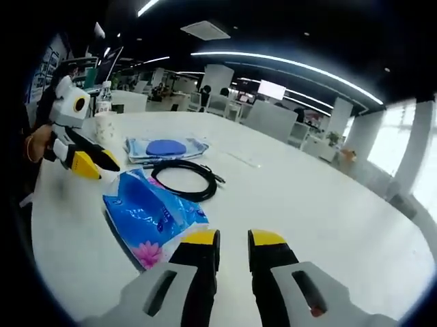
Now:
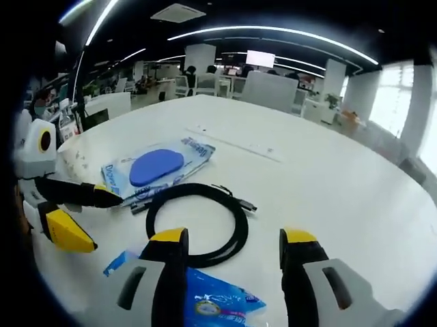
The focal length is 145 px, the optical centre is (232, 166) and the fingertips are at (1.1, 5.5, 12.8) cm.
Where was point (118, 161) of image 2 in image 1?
[139, 138]
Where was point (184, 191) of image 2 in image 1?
[180, 164]
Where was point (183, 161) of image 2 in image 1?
[185, 150]
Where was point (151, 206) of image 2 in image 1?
[157, 167]
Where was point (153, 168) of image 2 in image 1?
[163, 148]
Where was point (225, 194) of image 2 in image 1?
[207, 171]
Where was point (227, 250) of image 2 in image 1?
[199, 196]
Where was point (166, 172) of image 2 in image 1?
[172, 152]
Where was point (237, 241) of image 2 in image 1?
[207, 194]
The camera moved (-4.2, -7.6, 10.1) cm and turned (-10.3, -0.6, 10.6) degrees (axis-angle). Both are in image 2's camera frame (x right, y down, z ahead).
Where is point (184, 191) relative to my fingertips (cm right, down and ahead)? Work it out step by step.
In image 1: (180, 164)
Lens distortion: small
Corrected for the turn = (180, 164) rotated by (10.3, 0.6, -10.6) degrees = (179, 147)
Parallax in y = 147 − 191 = -44 px
Pixels from centre = 147 − 166 = -19 px
Depth = (focal length × move down − pixels from centre × move ahead) / parallax = (145 × (-7.6) − (-19) × 10.1) / (-44) = (-1102 − (-191.9)) / (-44) = -910.1 / (-44) = 20.7 cm
Right of the camera ≈ -7.2 cm
Down from the camera ≈ 3.9 cm
From the fingertips = (right, down, depth) − fingertips = (-7.2, 3.9, 20.7) − (1.1, 5.5, 12.8) = (-8.3, -1.6, 7.9) cm
Would the fingertips close on that exact spot? no
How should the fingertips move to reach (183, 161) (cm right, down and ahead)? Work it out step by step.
In image 1: (185, 150)
Lens distortion: small
Corrected for the turn = (185, 150) rotated by (10.3, 0.6, -10.6) degrees = (181, 132)
Parallax in y = 132 − 161 = -29 px
Pixels from centre = 132 − 166 = -34 px
Depth = (focal length × move down − pixels from centre × move ahead) / parallax = (145 × (-7.6) − (-34) × 10.1) / (-29) = (-1102 − (-343.4)) / (-29) = -758.6 / (-29) = 26.2 cm
Right of the camera ≈ -9.2 cm
Down from the camera ≈ -0.8 cm
From the fingertips = (right, down, depth) − fingertips = (-9.2, -0.8, 26.2) − (1.1, 5.5, 12.8) = (-10.3, -6.3, 13.4) cm
Would the fingertips close on that exact spot? no
